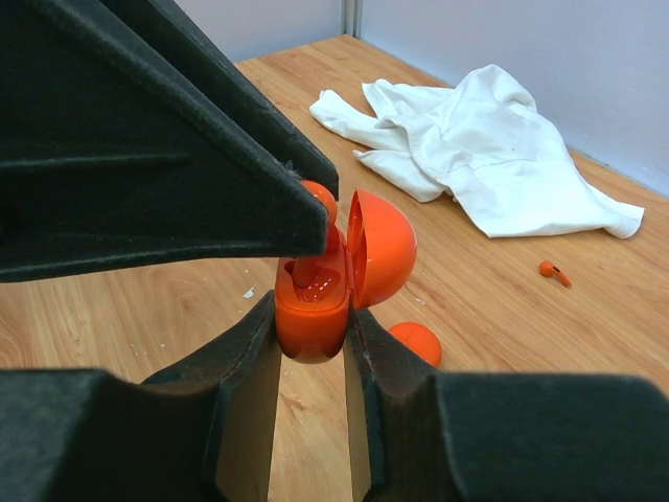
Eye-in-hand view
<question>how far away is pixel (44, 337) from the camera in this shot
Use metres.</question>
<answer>0.347m.</answer>
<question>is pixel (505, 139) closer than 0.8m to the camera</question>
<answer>Yes.</answer>
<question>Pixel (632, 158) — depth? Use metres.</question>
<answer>0.532m.</answer>
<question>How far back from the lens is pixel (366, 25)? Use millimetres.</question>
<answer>834mm.</answer>
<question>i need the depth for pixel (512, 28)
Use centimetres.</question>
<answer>58.8cm.</answer>
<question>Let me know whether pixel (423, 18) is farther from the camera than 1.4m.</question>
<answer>No.</answer>
